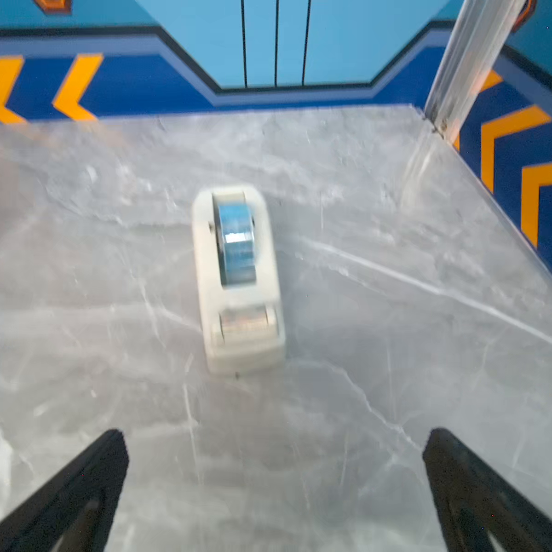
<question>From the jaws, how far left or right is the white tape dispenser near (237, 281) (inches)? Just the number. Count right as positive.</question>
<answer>-1.0</answer>
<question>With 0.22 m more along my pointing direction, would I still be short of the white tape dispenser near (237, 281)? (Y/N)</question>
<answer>N</answer>
